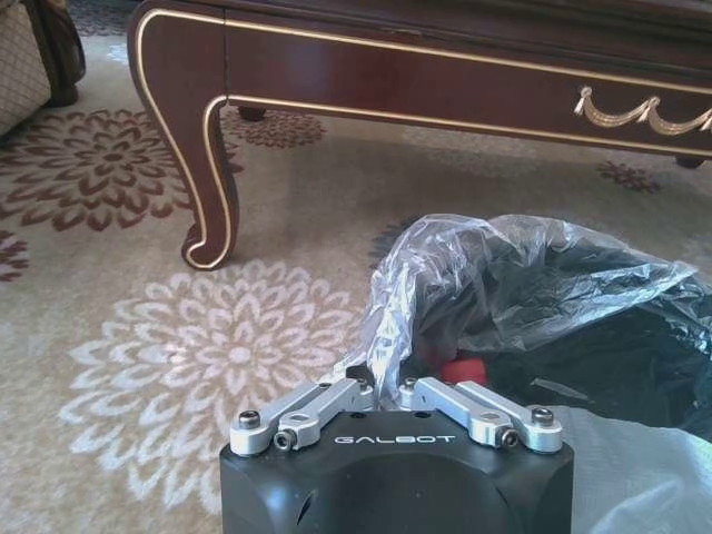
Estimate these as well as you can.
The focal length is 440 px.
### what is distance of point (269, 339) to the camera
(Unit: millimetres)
670 mm

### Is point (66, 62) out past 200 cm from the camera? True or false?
False

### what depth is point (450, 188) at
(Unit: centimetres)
113.4 cm

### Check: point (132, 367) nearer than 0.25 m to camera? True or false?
False

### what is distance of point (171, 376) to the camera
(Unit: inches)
23.4 in

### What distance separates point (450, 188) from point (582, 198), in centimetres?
38.6 cm

